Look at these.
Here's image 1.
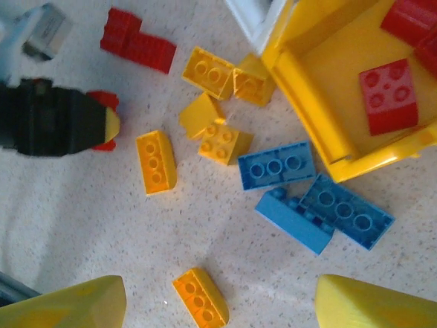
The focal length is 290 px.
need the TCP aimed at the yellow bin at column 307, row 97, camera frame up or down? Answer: up
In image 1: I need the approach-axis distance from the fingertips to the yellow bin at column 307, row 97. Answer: 6.1 inches
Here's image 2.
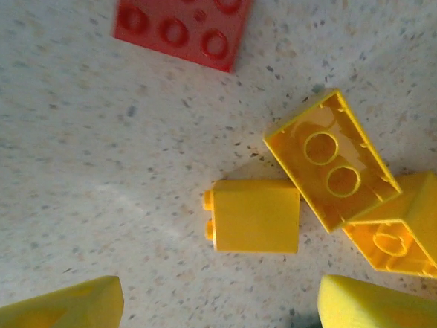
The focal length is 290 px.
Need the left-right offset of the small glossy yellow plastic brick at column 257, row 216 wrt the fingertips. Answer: 0.7 inches right
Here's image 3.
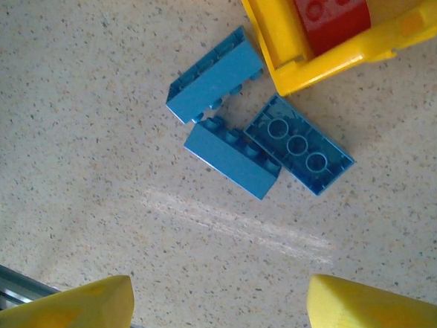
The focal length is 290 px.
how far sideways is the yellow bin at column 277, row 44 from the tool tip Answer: 1.2 inches right
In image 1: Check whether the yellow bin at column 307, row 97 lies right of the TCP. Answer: yes
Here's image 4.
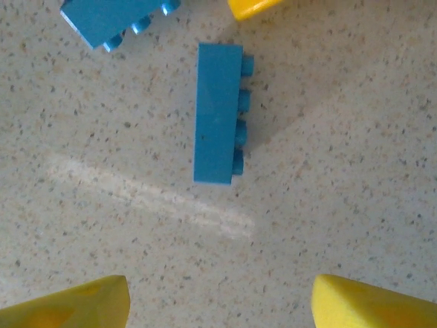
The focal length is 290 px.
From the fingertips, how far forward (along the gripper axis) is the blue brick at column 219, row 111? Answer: 2.5 inches
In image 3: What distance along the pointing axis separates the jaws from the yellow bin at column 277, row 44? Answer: 4.1 inches
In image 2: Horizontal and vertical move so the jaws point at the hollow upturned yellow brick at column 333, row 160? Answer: 1.7 inches right and 1.2 inches up
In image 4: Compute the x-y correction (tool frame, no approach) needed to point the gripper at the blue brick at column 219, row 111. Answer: 0.0 inches right and 1.7 inches up
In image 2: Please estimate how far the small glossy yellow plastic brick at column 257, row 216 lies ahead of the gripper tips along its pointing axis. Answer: 1.6 inches
